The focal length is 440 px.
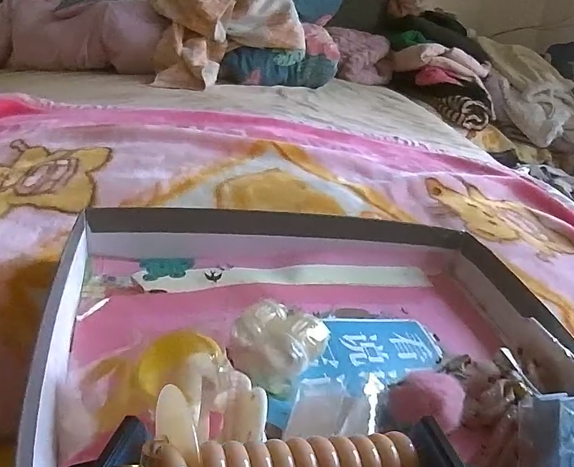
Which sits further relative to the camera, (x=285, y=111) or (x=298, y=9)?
(x=298, y=9)

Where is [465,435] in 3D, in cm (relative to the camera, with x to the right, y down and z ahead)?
(9.5, 10.1, 19.8)

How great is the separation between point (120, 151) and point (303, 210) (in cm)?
22.0

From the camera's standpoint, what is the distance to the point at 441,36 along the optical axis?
1602mm

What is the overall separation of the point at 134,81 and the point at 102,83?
0.258 ft

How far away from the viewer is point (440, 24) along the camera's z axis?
1753mm

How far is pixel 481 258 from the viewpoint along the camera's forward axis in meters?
0.334

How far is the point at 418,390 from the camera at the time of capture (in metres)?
0.181

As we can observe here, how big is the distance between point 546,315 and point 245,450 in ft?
0.847

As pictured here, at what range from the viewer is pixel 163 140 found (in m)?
0.506

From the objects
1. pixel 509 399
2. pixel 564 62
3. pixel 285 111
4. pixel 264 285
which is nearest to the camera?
pixel 509 399

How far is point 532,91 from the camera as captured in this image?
1.479 metres

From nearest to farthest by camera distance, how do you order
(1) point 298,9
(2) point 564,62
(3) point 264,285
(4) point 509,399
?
1. (4) point 509,399
2. (3) point 264,285
3. (1) point 298,9
4. (2) point 564,62

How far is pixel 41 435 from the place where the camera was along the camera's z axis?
5.25 inches

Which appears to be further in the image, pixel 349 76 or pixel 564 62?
pixel 564 62

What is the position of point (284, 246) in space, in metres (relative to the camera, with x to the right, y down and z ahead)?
(-0.002, 0.009, 0.315)

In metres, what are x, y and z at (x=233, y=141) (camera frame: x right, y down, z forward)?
(-0.065, -0.116, 0.540)

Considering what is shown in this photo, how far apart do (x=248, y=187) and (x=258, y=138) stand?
0.159 meters

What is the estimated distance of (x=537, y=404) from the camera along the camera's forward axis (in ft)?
0.562

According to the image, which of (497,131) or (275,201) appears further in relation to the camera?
(497,131)

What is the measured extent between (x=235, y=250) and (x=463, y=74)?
1524 mm

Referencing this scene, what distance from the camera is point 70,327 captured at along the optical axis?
0.211 metres

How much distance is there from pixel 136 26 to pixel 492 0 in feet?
6.394
